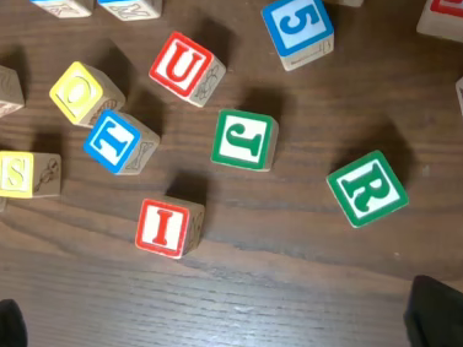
pointing line of jaws within 4 cm of the yellow-topped cube at 85,92
No.
Distance, please: fingertips to the wooden cube at 172,216. Round it.
Approx. 14 cm.
How far should you strafe to line up with the block at 188,71? Round it.
1 cm to the left.
In the camera's picture, would you move the gripper up or down to point at the block at 188,71?
Up.
Project the fingertip-to-block at 188,71 vector onto the approach axis: how long is it? Round it.
Approx. 16 cm.
How much further along its pointing direction must the tool tip go to reach the level of the yellow-topped cube at 85,92? Round it.
Approx. 17 cm.
